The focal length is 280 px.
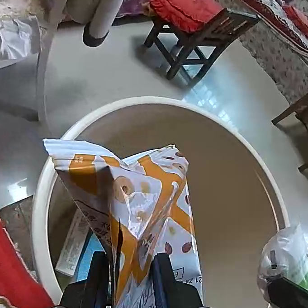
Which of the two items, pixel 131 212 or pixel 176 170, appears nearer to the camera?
pixel 131 212

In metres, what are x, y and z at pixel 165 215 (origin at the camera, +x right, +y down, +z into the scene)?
(0.005, 0.027, 0.121)

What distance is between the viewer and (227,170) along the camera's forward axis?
1.092ft

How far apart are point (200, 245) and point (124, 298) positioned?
1.108 feet

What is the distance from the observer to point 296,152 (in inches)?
66.10

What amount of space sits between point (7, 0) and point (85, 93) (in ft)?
1.923

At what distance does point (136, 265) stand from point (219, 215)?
11.42 inches

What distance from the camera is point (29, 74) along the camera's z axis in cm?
107.2

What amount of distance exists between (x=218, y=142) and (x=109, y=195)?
240 millimetres

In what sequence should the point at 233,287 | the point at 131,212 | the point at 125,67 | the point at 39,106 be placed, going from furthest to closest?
1. the point at 125,67
2. the point at 39,106
3. the point at 233,287
4. the point at 131,212

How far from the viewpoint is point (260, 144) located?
152.6 centimetres

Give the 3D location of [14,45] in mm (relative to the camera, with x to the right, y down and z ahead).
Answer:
(-334, -281, 595)

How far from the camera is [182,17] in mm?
1145

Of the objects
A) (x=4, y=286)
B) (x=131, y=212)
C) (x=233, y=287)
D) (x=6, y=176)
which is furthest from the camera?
(x=6, y=176)

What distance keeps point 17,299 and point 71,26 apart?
145.3cm

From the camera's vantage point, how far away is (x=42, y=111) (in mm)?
949

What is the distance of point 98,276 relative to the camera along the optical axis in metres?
0.090

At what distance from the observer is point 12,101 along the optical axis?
0.978m

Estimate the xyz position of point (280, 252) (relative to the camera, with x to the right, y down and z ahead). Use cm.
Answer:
(8.7, 6.3, 16.5)

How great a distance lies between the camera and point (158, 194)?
0.113m

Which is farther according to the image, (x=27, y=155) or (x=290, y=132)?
(x=290, y=132)

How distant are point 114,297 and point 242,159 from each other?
0.848 feet

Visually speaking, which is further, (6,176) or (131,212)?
(6,176)
